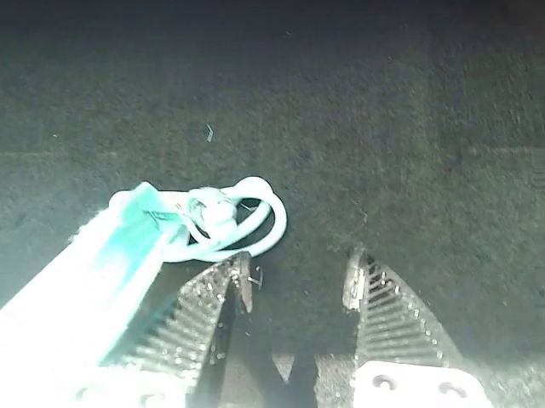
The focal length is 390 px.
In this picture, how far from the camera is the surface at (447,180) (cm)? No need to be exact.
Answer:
19
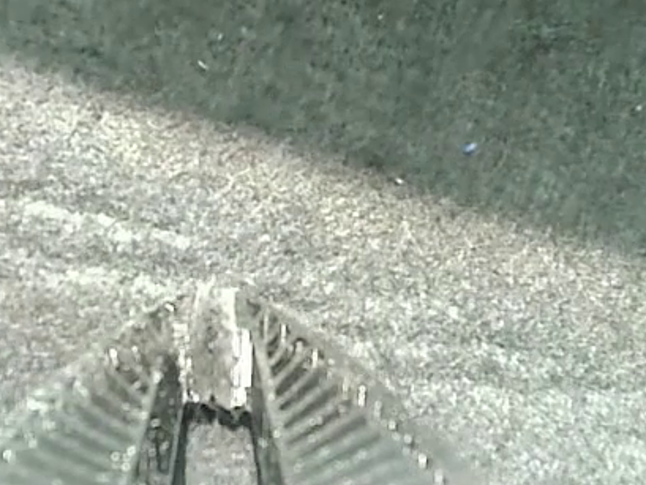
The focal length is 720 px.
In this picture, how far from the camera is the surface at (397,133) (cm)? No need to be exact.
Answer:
14
